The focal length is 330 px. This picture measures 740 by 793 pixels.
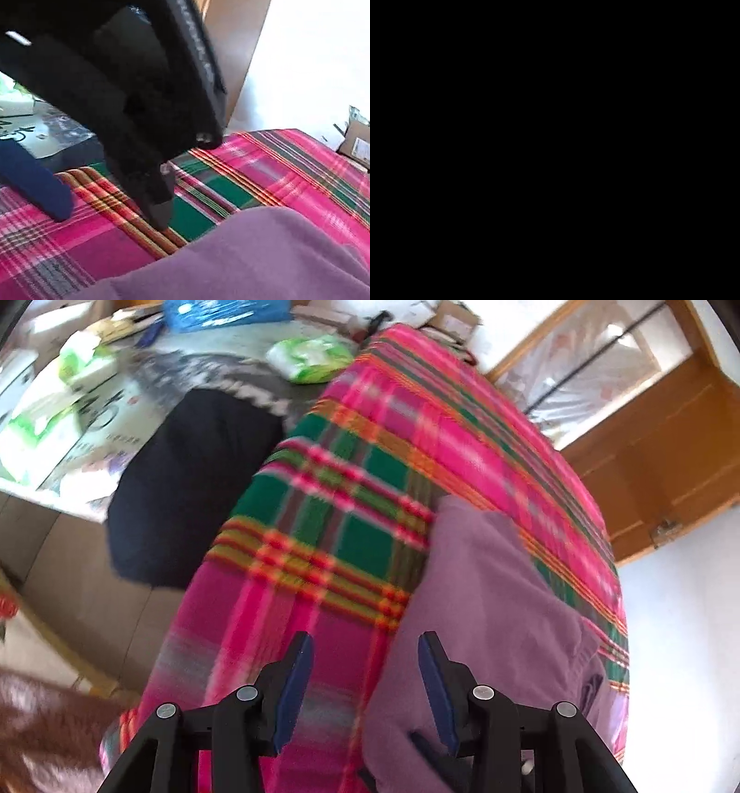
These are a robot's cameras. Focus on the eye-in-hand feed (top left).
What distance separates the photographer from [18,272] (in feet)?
0.488

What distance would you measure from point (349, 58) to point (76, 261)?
59.36 inches

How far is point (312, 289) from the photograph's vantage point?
0.573 feet

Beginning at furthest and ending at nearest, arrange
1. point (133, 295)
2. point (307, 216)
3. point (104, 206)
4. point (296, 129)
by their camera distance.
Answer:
1. point (296, 129)
2. point (307, 216)
3. point (104, 206)
4. point (133, 295)

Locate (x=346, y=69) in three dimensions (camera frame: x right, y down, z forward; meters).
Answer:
(0.734, -0.398, 1.355)

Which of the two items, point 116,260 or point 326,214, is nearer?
point 116,260

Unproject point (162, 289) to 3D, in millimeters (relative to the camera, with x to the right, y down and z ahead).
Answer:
(-8, 59, 133)

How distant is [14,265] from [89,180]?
4.33 inches

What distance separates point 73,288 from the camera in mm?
156

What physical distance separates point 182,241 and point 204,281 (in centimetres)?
8.4

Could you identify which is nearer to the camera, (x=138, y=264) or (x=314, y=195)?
(x=138, y=264)

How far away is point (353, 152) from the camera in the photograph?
49.59 inches

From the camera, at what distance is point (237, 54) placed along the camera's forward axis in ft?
4.633

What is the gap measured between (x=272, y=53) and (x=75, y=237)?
1.516 meters

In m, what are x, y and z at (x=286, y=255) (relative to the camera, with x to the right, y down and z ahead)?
(0.063, 0.058, 0.187)

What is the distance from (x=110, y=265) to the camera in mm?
183

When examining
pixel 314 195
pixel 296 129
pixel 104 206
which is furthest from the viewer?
pixel 296 129

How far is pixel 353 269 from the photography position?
0.198 metres

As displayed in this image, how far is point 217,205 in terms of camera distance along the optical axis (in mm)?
278

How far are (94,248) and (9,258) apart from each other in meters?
0.054

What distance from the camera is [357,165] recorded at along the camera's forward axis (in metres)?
1.257

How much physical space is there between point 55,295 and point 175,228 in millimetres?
109

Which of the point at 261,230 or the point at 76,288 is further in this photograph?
the point at 261,230
